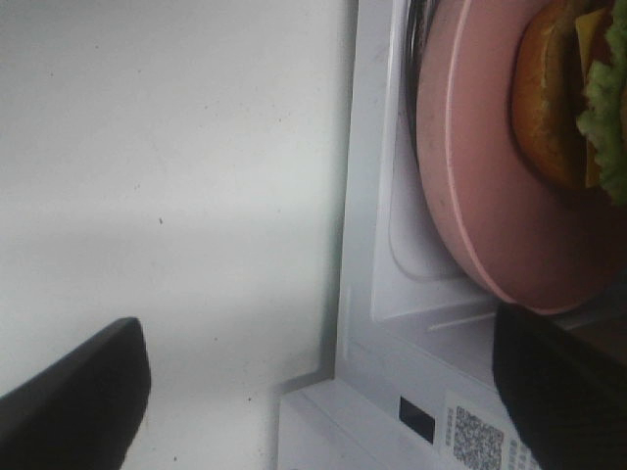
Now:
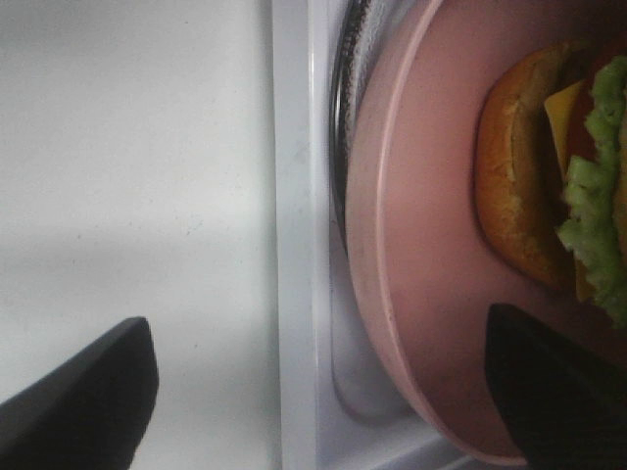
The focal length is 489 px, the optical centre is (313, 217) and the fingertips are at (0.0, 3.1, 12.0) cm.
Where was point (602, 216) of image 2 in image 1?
[612, 109]
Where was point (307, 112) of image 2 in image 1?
[389, 17]
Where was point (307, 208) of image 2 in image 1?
[381, 98]
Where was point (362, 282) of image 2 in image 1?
[428, 142]
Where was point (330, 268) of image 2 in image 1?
[395, 149]
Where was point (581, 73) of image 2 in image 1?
[603, 4]
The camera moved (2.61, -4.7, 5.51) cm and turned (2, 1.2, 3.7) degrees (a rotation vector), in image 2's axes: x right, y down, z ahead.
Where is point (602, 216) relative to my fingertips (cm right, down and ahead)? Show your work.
In image 1: (612, 109)
Lens distortion: small
With the camera's turn undone = (612, 109) rotated by (-2, -1.2, -3.7) degrees = (589, 110)
Shift in y = 110 - 216 = -106 px
Pixels from centre = 110 - 217 = -107 px
Depth = (focal length × move down - pixels from centre × move ahead) / shift = (489 × (-4.7) - (-107) × 5.51) / (-106) = (-2298.3 - (-589.57)) / (-106) = -1708.73 / (-106) = 16.1 cm
Right of the camera = (x - centre x) × depth / focal length = (602 - 313) × 16.1 / 489 = 9.5 cm
Down from the camera = (y - centre y) × depth / focal length = (216 - 217) × 16.1 / 489 = 0.0 cm
From the fingertips = (right, down, depth) - fingertips = (9.5, 0.0, 16.1) - (0.0, 3.1, 12.0) = (9.5, -3.1, 4.1) cm
Is that point where the fingertips would close? no
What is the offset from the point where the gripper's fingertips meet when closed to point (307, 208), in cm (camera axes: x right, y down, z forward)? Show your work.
In image 1: (381, 98)
Lens distortion: small
With the camera's turn undone = (381, 98) rotated by (-2, -1.2, -3.7) degrees = (363, 112)
Shift in y = 112 - 208 = -96 px
Pixels from centre = 112 - 217 = -105 px
Depth = (focal length × move down - pixels from centre × move ahead) / shift = (489 × (-4.7) - (-105) × 5.51) / (-96) = (-2298.3 - (-578.55)) / (-96) = -1719.75 / (-96) = 17.9 cm
Right of the camera = (x - centre x) × depth / focal length = (307 - 313) × 17.9 / 489 = -0.2 cm
Down from the camera = (y - centre y) × depth / focal length = (208 - 217) × 17.9 / 489 = -0.3 cm
From the fingertips = (right, down, depth) - fingertips = (-0.2, -0.3, 17.9) - (0.0, 3.1, 12.0) = (-0.2, -3.4, 5.9) cm
Is that point where the fingertips would close? no
